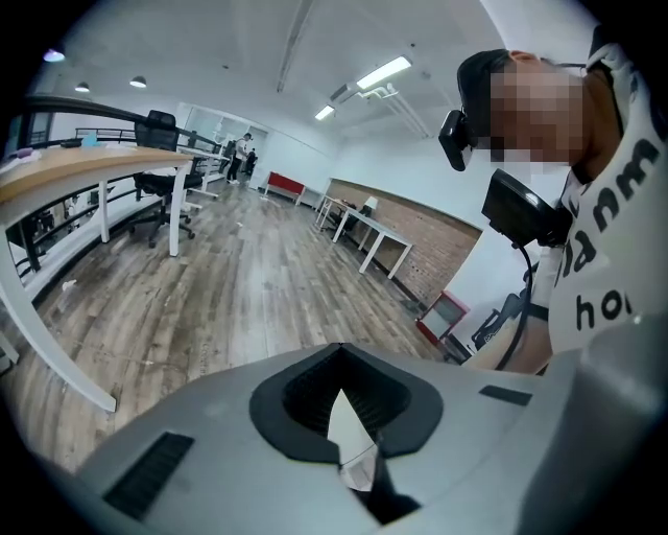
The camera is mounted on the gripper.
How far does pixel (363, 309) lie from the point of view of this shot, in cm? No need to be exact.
158 cm.
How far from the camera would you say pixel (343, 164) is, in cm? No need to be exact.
487 cm, roughly.
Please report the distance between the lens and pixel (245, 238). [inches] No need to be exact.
Depth: 67 in.
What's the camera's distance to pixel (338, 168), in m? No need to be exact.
About 5.09 m.
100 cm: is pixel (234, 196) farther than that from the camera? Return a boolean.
true
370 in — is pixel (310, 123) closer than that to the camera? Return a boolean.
true
